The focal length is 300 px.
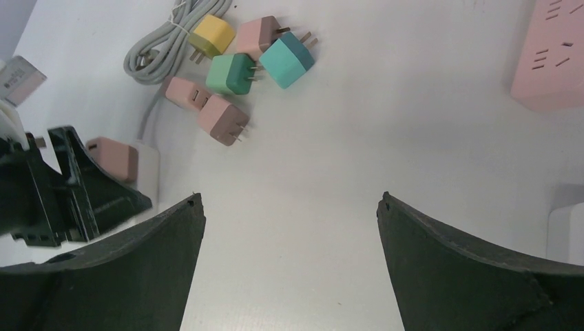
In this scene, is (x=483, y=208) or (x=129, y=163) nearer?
(x=483, y=208)

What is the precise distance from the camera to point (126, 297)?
7.8cm

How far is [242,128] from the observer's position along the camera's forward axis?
32.8 cm

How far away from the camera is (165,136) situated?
373mm

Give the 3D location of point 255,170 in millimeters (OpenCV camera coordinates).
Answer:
(-40, 5, 311)

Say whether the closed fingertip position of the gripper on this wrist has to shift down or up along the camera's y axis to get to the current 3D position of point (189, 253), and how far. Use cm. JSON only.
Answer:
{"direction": "down", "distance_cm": 2.0}

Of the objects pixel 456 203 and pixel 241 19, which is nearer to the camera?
pixel 456 203

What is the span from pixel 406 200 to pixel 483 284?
0.619 feet

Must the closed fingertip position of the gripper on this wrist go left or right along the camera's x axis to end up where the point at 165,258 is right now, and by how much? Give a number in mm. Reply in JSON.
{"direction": "left", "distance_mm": 43}

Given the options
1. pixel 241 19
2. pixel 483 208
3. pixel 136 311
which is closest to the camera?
pixel 136 311

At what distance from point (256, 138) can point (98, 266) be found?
259 millimetres

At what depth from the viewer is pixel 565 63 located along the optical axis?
0.200 metres

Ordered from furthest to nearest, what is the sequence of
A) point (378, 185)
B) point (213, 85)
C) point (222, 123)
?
point (213, 85)
point (222, 123)
point (378, 185)

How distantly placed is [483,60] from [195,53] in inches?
12.57

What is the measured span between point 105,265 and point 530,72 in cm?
28.2

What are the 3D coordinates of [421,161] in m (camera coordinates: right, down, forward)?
(0.108, -0.004, 0.252)

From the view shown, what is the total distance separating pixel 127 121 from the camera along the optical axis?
0.409 metres

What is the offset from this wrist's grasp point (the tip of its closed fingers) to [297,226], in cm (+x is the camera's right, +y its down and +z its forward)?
(0.4, 4.0, 12.8)

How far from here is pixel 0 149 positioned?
0.754ft

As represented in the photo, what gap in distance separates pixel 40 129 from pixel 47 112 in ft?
0.106

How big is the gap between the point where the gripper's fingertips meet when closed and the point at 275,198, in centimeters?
14.5

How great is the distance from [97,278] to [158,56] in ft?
1.223

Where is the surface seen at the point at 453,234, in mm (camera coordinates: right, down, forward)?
(51, 22, 95)

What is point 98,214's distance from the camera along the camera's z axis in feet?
0.867

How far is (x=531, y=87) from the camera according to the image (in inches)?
8.54

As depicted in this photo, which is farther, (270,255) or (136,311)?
(270,255)

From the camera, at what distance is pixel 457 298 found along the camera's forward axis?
7.7 cm
